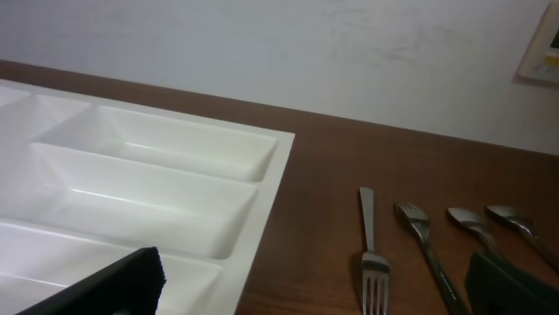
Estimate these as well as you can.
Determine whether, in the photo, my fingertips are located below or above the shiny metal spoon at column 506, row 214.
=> below
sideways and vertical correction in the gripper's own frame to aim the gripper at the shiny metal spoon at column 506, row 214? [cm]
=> 25.6 centimeters to the right, 18.1 centimeters down
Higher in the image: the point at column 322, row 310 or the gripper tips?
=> the gripper tips
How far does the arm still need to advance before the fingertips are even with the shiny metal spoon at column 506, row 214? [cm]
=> 27.2 centimeters
